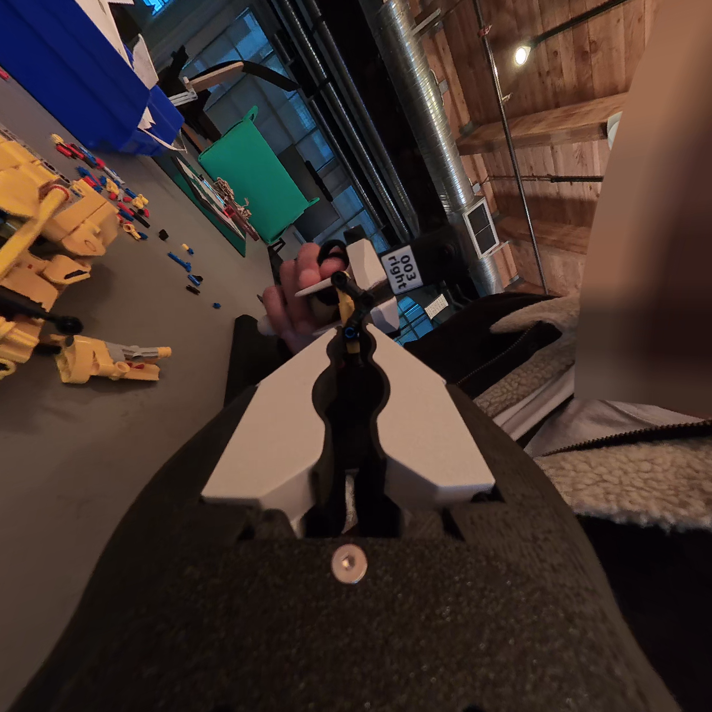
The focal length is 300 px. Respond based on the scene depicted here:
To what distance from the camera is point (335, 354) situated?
0.117m

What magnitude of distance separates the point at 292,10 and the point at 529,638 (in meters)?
6.568

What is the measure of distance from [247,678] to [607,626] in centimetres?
5.3

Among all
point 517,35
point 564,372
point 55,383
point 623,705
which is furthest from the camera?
point 517,35

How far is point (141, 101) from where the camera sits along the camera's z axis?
0.336 metres

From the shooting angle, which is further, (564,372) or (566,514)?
(564,372)

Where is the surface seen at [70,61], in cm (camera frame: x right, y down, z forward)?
(-29.7, -30.7, 31.1)

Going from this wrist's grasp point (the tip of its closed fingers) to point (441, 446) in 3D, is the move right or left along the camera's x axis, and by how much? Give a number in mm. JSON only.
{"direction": "right", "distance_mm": 21}

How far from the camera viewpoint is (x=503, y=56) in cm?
287.4

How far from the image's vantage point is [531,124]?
9.408ft

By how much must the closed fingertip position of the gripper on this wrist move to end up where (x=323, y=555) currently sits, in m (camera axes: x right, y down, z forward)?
(-0.005, 0.048, -0.102)

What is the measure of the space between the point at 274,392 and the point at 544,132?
360.4 centimetres

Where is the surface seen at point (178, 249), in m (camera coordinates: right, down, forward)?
(-0.235, -0.141, 0.394)

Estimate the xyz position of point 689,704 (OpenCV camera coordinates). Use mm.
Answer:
(152, 159, 136)

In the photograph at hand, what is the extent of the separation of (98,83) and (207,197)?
0.516m

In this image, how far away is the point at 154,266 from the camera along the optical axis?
0.308 metres

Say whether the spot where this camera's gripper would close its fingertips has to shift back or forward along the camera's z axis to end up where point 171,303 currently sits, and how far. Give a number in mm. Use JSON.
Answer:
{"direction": "forward", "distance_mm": 138}

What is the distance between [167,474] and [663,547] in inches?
9.88

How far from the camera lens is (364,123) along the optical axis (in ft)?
15.495

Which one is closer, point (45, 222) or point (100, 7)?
point (45, 222)

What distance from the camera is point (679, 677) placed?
0.465 feet

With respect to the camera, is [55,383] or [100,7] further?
[100,7]

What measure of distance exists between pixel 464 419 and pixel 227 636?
67 mm

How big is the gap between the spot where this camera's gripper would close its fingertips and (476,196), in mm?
4335

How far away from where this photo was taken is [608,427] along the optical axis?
228 millimetres

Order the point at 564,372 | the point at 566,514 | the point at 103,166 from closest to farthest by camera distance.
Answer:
the point at 566,514 → the point at 564,372 → the point at 103,166

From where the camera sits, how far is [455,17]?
9.898ft
